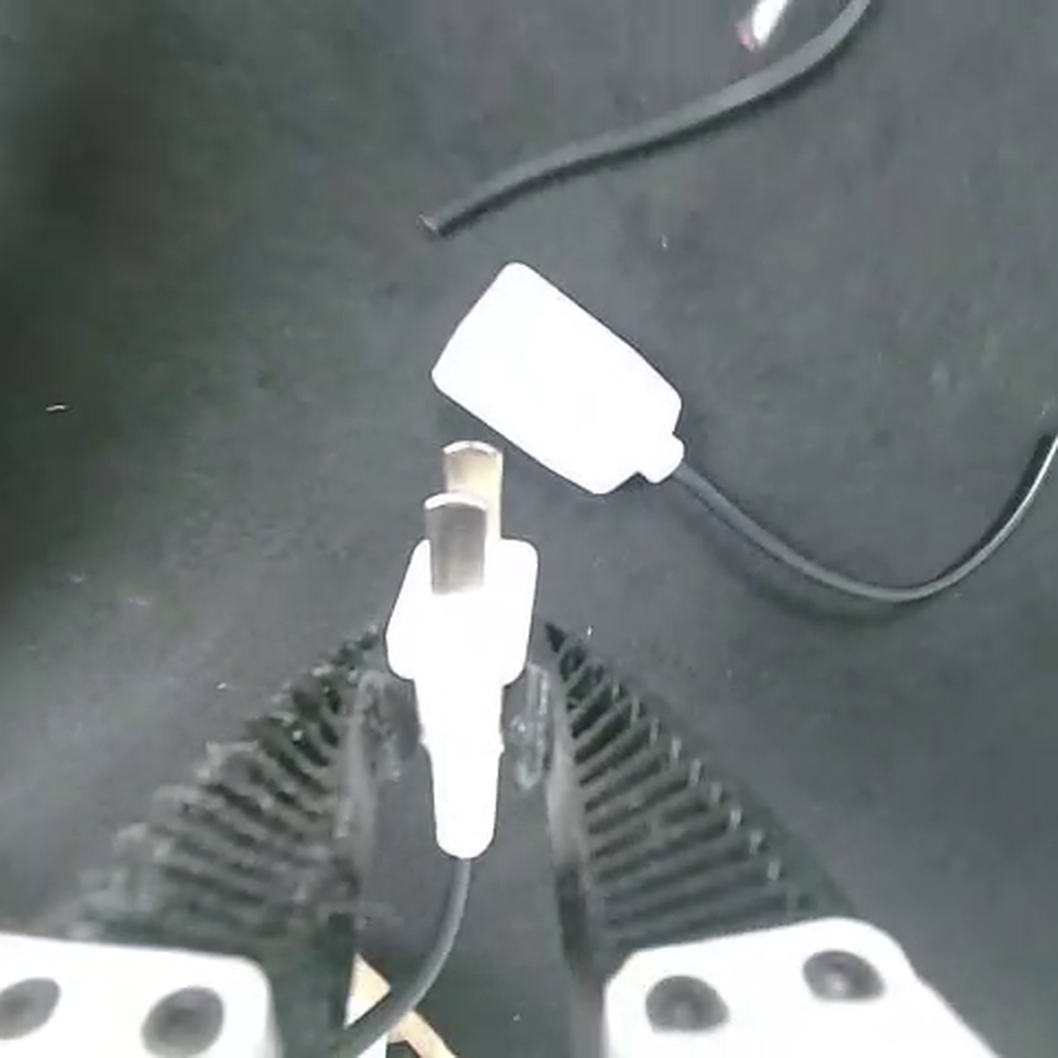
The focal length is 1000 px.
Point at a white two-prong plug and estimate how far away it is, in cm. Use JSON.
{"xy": [459, 627], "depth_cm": 10.3}
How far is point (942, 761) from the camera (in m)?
0.266
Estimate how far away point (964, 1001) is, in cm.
28.0
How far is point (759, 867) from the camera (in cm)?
8.6
